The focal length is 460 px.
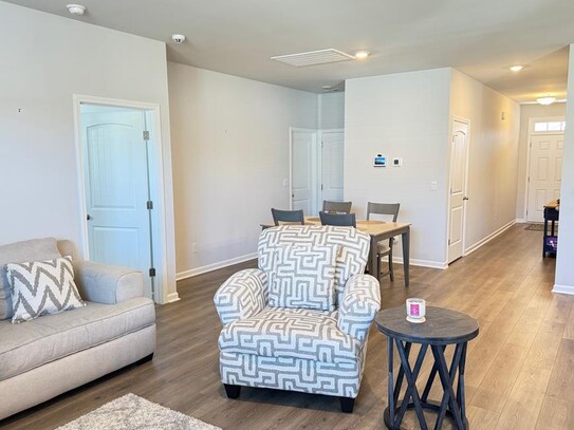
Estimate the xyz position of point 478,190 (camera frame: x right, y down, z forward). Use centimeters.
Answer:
(306, -39, 748)

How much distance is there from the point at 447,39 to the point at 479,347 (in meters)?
2.84

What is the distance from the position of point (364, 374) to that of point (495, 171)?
6.42m

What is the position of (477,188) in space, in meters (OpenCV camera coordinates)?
(3.01, -0.42, 7.41)

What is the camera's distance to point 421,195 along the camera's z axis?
20.7ft

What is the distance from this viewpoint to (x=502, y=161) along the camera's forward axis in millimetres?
8899

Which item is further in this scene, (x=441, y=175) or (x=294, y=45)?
(x=441, y=175)

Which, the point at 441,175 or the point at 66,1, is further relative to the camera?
the point at 441,175

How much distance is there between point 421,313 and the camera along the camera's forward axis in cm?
245

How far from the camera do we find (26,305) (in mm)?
3004

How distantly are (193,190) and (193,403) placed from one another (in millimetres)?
3418

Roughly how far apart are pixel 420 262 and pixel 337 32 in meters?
3.48

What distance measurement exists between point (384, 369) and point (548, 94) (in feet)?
24.4

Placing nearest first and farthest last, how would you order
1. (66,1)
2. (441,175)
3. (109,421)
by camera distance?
(109,421)
(66,1)
(441,175)

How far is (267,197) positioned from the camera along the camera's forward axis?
7.12 metres

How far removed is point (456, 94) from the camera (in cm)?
609

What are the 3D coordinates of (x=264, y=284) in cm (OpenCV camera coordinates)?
(-16, 49, 329)

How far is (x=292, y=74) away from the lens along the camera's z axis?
6215mm

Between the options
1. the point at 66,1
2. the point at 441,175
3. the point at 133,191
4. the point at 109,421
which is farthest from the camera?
the point at 441,175

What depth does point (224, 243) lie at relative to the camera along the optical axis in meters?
6.39

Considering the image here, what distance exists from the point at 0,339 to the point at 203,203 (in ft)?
11.6

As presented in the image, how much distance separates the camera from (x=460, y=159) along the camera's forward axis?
6577 mm

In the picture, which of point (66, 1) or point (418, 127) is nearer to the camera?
point (66, 1)
